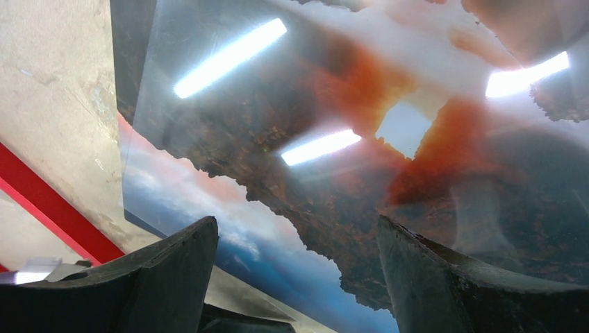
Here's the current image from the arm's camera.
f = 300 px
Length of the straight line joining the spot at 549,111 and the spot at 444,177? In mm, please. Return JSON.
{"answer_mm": 47}
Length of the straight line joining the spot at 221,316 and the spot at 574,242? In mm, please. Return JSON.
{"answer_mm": 234}
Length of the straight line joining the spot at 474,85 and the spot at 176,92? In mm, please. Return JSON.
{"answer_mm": 144}
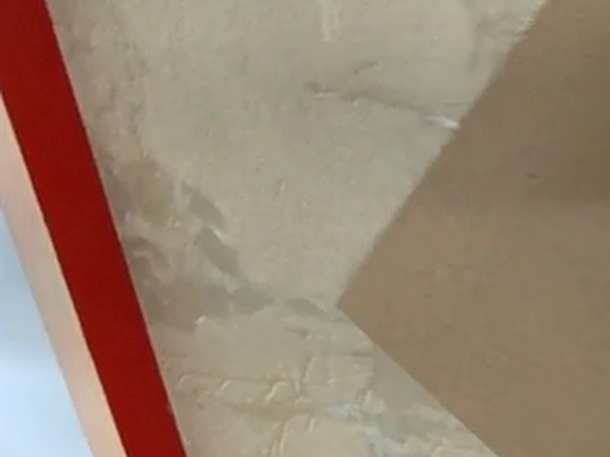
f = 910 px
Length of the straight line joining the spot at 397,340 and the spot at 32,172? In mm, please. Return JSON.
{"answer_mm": 105}
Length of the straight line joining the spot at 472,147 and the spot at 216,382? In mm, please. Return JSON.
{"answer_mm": 119}
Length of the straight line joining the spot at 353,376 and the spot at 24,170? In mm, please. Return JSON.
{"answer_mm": 98}
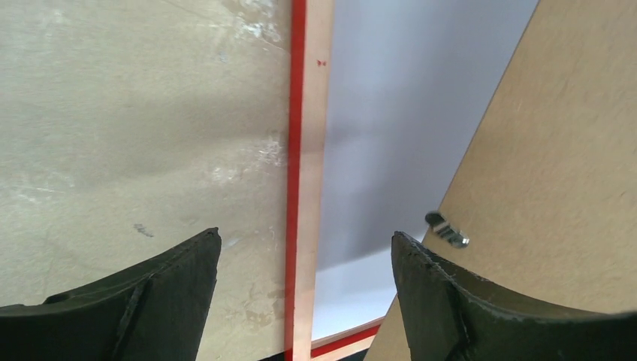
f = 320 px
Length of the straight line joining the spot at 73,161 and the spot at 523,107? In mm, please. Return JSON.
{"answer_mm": 193}
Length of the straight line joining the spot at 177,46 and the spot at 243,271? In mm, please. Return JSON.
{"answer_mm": 147}
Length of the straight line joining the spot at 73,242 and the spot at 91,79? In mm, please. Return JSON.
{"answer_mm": 87}
